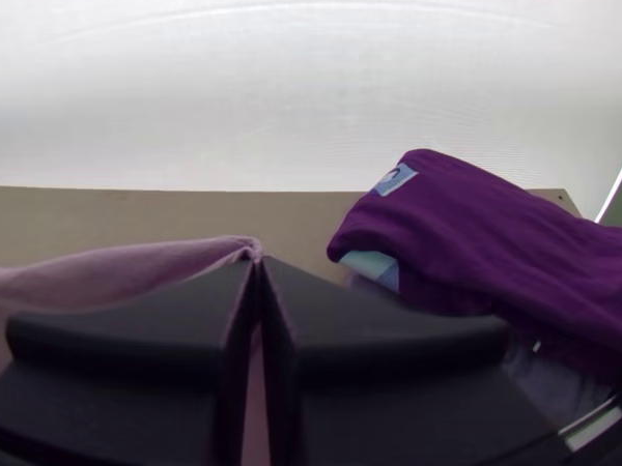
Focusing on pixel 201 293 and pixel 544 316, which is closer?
pixel 201 293

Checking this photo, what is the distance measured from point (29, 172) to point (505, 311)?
644mm

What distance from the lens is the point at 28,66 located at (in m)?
0.315

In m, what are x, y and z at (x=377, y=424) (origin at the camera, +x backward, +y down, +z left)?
(-0.037, 0.023, -0.008)

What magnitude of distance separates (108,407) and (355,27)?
37.8 centimetres

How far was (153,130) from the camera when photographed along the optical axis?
40.3cm

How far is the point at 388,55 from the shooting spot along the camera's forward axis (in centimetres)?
34.8

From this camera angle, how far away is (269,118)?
1.309 ft

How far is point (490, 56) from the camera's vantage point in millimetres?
345

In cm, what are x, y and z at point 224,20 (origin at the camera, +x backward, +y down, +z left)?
(-31.1, -21.8, 8.5)

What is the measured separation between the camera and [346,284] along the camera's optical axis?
31.9 cm

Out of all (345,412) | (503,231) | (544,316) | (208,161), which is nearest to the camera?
(345,412)

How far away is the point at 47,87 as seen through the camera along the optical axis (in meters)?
0.341

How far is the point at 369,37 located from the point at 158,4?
0.755ft

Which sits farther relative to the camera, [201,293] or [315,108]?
[315,108]

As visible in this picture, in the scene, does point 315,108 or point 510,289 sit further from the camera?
point 315,108

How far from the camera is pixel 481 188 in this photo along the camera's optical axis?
0.319 meters

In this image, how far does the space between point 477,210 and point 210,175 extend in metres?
0.327

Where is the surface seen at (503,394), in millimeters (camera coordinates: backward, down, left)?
(-40, 23, -26)

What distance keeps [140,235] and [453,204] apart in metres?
0.322

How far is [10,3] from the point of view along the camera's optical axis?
0.813 feet

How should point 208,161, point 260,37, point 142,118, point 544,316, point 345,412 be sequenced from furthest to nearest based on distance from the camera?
point 208,161 → point 142,118 → point 260,37 → point 544,316 → point 345,412

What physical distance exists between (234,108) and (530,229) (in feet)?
1.112
